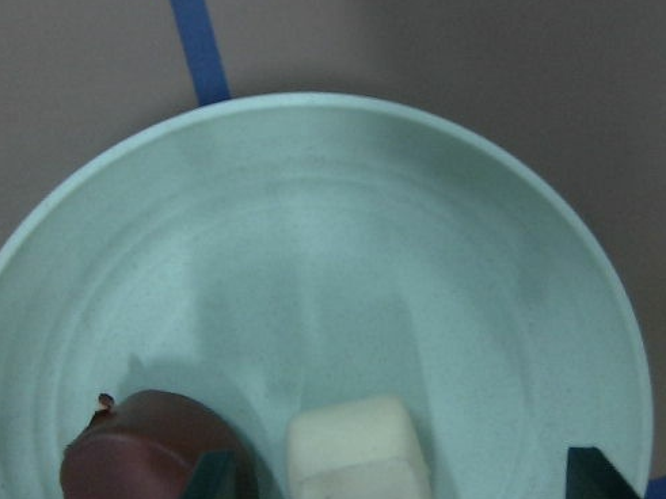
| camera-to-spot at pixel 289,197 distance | 189 millimetres. |
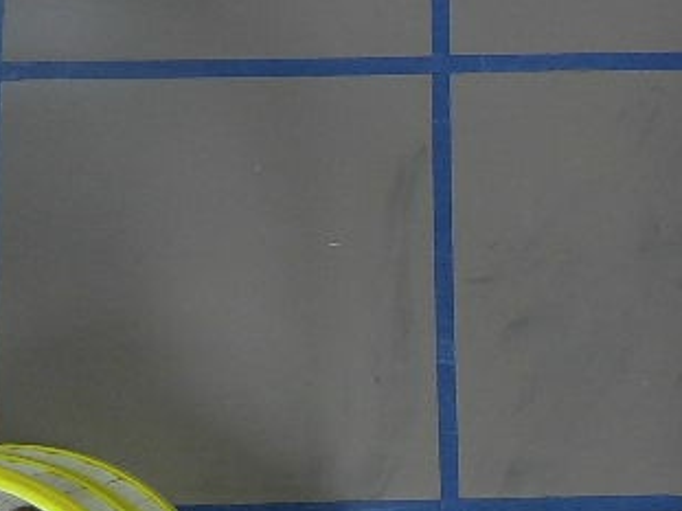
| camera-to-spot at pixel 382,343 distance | 530 millimetres. |
